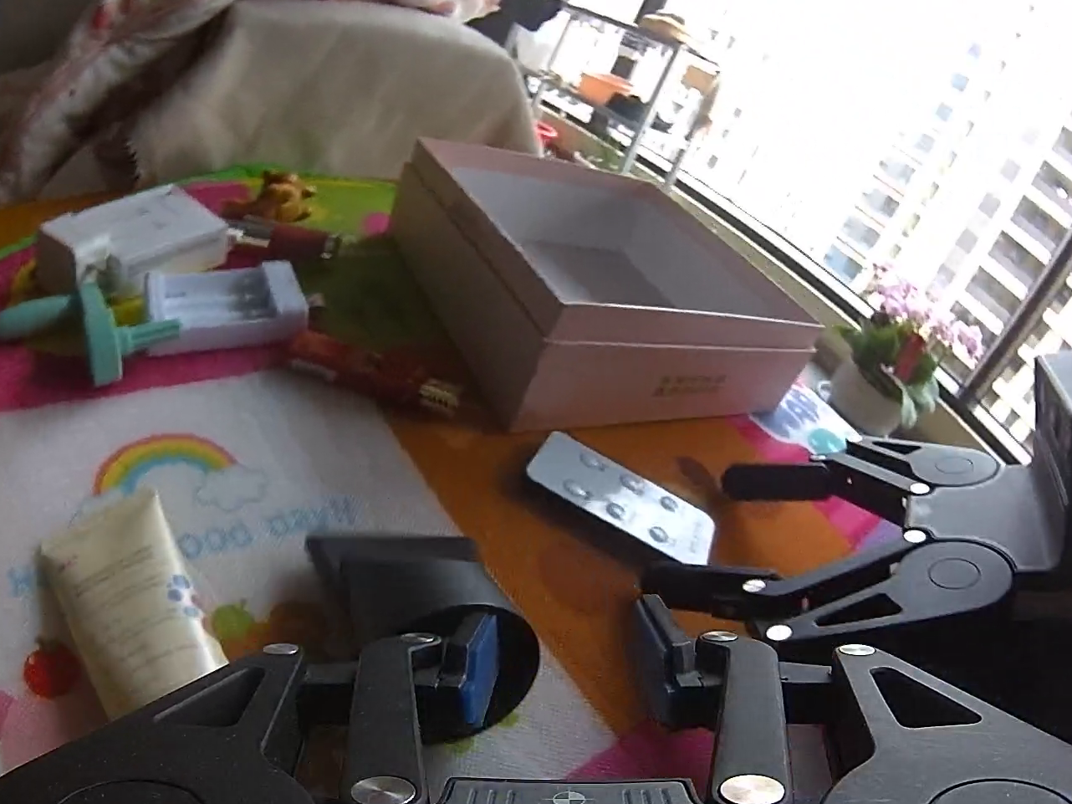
Q1. If the gripper picked up the remote, would it bring it closer to the camera or farther from the camera to place it at the cream tube?
Options: farther | closer
A1. closer

Q2. Imagine sliding the potted plant at 891,367 to where the cream tube at 135,593 is: how far left/right, up/down and forward/back does it go, by the camera's axes?
Options: 1.058 meters right, then 0.301 meters down, then 1.478 meters back | 1.058 meters left, then 0.301 meters down, then 1.478 meters back | 1.058 meters right, then 0.301 meters up, then 1.478 meters back | 1.058 meters left, then 0.301 meters up, then 1.478 meters back
A2. 1.058 meters left, then 0.301 meters down, then 1.478 meters back

Q3. Which way, left or right, should the potted plant be dragged across the image to reach the remote?
Options: right | left
A3. left

Q4. Judging by the image, which way, down or up, should the potted plant go to reach the remote?
Options: up | down
A4. down

